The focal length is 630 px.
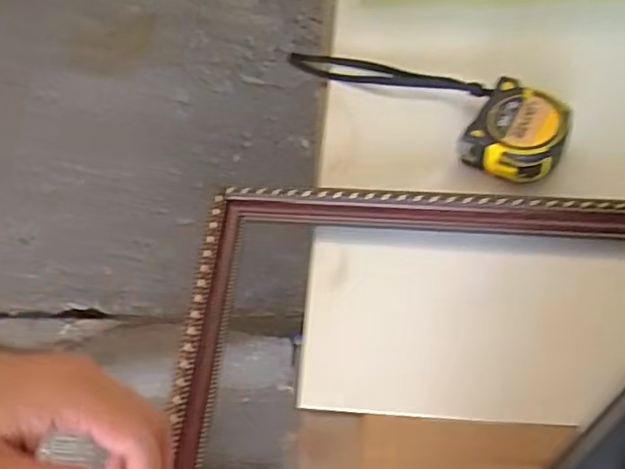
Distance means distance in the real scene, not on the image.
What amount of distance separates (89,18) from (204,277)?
56.54 inches

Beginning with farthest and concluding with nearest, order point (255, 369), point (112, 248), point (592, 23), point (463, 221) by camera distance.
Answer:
point (112, 248) > point (255, 369) > point (592, 23) > point (463, 221)

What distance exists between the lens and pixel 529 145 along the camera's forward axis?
1.450ft

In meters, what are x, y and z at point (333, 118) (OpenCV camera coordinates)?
(0.017, -0.096, 0.523)

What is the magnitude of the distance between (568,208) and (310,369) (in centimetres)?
20.7

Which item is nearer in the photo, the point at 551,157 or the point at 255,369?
the point at 551,157

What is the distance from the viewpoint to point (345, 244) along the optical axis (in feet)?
1.471

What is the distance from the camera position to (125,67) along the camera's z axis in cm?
155.8

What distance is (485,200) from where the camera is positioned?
439 millimetres

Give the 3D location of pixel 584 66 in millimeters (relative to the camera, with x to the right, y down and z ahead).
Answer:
(234, -145, 546)

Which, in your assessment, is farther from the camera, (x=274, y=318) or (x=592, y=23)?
(x=274, y=318)

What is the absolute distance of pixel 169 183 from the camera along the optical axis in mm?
1398

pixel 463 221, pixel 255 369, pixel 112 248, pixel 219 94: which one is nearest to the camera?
pixel 463 221

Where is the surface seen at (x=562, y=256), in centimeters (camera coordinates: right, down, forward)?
(17.0, 1.5, 43.2)

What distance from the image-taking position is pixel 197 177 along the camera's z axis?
1.389 metres

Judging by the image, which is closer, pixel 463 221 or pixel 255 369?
pixel 463 221

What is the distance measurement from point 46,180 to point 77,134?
132 mm

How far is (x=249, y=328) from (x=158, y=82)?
26.31 inches

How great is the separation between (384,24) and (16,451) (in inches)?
17.30

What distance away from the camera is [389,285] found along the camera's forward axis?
446 mm

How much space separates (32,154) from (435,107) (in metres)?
1.256

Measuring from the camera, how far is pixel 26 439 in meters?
0.275

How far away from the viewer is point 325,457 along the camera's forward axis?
15.39 inches
